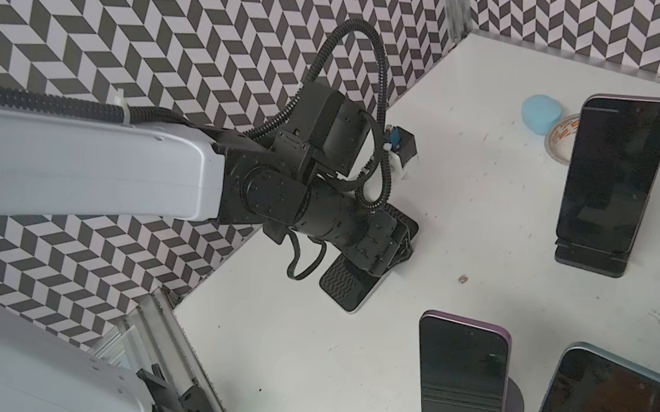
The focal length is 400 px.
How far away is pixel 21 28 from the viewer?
1.524ft

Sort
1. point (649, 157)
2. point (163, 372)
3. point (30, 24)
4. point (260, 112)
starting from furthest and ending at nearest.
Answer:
point (260, 112)
point (163, 372)
point (30, 24)
point (649, 157)

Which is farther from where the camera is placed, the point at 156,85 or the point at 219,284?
the point at 219,284

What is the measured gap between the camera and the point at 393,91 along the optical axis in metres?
0.791

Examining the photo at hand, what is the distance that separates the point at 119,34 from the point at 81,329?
1.374 feet

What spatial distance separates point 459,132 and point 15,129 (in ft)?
1.810

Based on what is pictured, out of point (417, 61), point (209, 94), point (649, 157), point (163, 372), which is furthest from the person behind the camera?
point (417, 61)

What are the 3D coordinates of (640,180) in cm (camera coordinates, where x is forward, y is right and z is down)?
(34.8, 27.5, -2.0)

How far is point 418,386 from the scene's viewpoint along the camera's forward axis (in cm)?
41.0

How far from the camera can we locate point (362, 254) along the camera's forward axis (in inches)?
18.16

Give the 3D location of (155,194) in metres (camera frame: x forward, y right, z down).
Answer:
(0.290, -0.123, -0.005)

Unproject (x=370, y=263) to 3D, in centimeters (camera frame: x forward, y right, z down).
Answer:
(46.7, 5.0, 6.7)

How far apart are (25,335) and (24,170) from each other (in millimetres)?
130

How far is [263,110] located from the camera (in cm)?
65.8

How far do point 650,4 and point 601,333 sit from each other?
401 millimetres

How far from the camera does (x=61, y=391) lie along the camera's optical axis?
0.301m

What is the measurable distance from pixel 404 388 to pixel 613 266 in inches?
9.92

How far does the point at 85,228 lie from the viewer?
578 mm

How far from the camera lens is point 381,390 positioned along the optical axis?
42.3 cm

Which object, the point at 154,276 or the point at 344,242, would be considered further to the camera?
the point at 154,276

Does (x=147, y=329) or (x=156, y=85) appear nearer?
(x=156, y=85)

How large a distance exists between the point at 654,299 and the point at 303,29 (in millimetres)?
563

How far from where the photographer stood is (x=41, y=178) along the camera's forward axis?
249 mm
